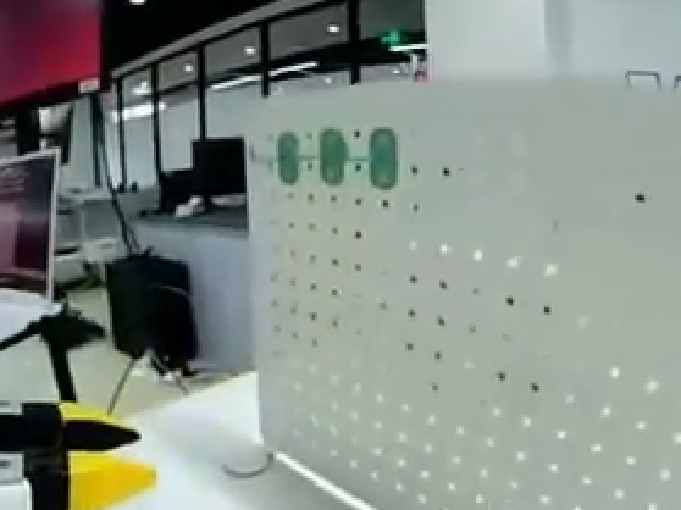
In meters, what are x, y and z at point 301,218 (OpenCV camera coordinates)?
(-0.033, -0.031, 0.439)

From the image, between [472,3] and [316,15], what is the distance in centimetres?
205.9

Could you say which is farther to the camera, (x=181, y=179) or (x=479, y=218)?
(x=181, y=179)

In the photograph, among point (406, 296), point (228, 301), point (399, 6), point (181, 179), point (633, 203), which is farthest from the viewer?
point (399, 6)

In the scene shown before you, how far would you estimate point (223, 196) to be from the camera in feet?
9.948

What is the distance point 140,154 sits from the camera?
568.6cm

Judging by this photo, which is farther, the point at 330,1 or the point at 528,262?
the point at 330,1

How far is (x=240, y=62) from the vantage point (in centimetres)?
478.2

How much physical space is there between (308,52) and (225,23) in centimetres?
110.1

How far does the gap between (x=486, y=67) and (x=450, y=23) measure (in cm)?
33.9

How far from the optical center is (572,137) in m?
0.272

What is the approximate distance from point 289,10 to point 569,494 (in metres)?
4.765

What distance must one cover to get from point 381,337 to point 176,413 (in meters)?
0.355

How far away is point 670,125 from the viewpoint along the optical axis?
23.0 centimetres

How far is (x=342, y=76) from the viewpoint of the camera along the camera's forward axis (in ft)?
13.514

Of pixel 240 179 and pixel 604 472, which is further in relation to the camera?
pixel 240 179

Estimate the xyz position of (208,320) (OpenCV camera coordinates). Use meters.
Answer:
(-0.667, 0.328, 2.545)

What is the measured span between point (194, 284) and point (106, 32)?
2.145 metres

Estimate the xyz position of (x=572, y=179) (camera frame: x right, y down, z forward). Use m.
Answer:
(0.134, -0.048, 0.277)

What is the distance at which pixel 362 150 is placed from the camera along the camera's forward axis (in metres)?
0.382

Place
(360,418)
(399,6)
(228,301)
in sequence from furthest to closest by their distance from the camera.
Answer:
(399,6) → (228,301) → (360,418)

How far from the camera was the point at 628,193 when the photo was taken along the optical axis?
25.4 cm

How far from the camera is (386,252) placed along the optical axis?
1.254 feet
